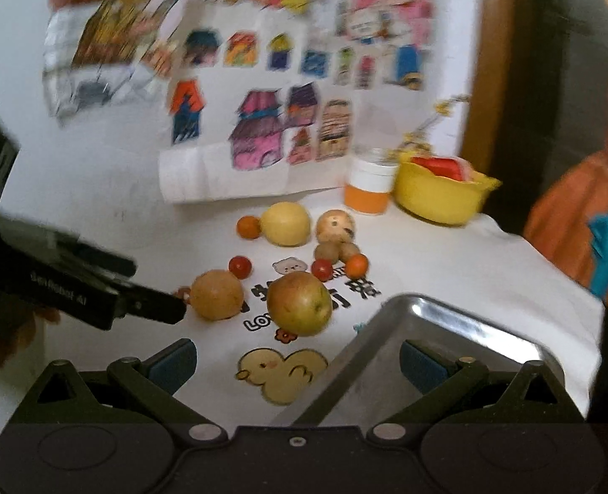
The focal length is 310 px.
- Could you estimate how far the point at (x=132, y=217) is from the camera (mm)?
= 360
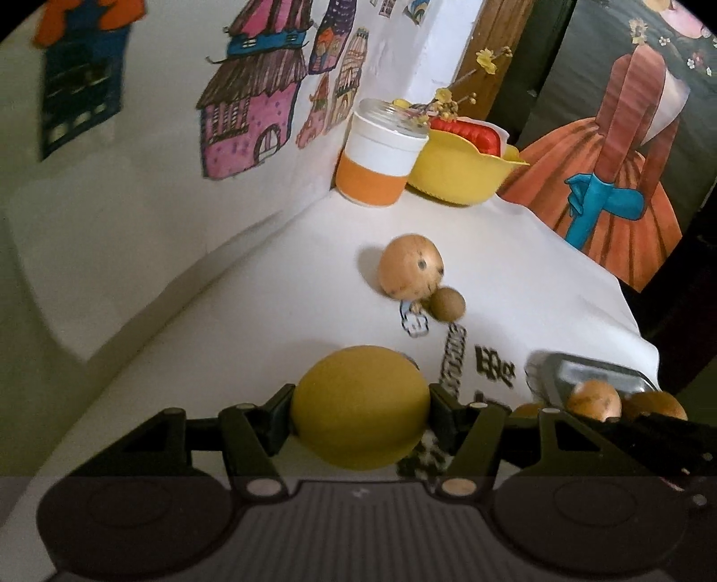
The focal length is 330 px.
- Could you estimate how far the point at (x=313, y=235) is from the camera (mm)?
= 284
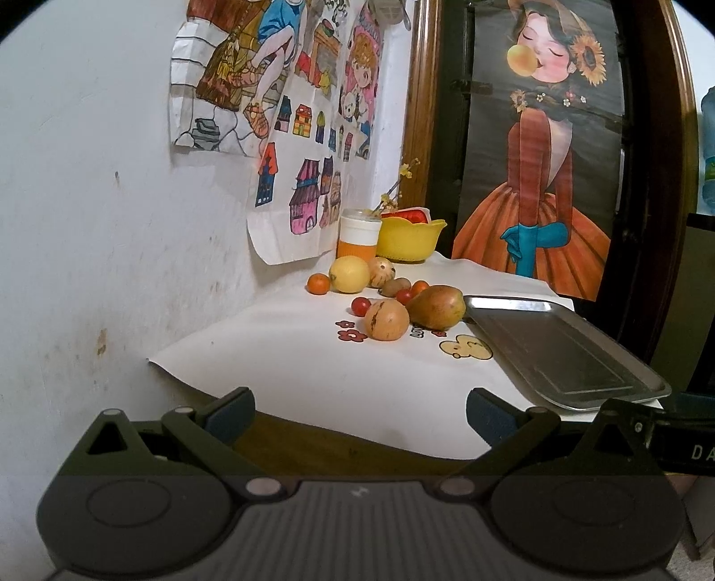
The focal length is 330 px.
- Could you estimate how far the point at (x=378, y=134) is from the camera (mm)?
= 822
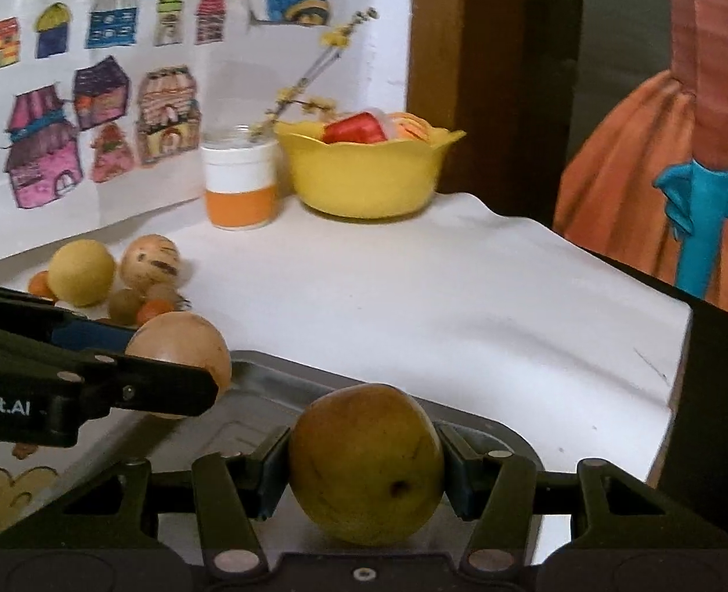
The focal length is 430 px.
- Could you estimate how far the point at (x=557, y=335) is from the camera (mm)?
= 312
